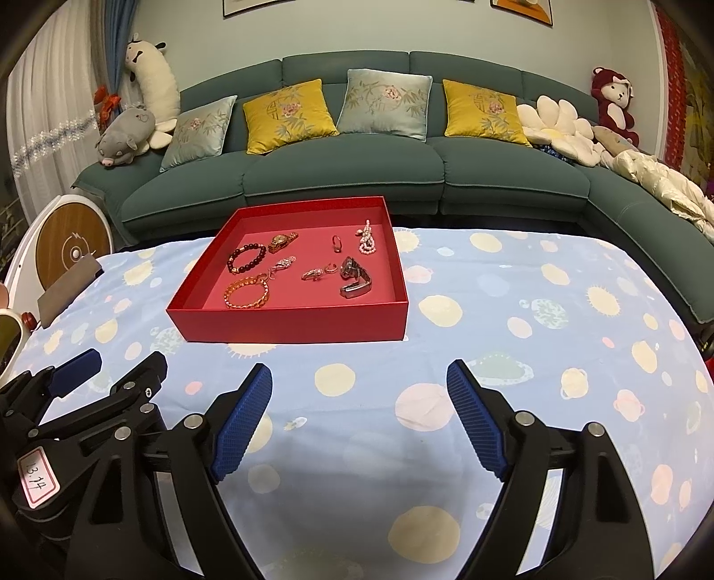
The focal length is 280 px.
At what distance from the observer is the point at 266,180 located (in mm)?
862

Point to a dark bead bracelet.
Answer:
(246,258)

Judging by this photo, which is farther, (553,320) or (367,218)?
(367,218)

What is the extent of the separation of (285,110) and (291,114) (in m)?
0.042

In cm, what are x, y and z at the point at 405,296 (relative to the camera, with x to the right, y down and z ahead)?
(4.1, 0.6, 23.2)

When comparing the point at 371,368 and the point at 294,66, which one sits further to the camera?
the point at 294,66

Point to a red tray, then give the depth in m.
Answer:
(290, 331), 0.247 m

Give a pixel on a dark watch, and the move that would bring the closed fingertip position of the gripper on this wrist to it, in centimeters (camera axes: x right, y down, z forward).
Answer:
[355, 276], offset (-0.3, -5.2, 20.4)

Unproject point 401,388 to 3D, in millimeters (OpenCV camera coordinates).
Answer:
(37, 83, 217)

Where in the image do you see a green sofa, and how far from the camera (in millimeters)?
(348,178), 845 millimeters

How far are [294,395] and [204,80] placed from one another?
1.952 m

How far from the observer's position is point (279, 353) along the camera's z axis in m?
0.251

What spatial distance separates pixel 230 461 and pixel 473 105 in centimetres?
143.8

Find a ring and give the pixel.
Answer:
(337, 242)

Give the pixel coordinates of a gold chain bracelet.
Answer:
[248, 291]

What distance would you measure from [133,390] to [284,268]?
27.8cm

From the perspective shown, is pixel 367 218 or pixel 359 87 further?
pixel 359 87

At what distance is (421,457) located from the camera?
169 mm

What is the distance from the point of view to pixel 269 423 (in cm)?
19.7

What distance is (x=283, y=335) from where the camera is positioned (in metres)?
0.251

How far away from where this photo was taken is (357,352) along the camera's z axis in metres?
0.250

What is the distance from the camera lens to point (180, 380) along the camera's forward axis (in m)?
0.224

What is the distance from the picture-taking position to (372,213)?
16.56 inches
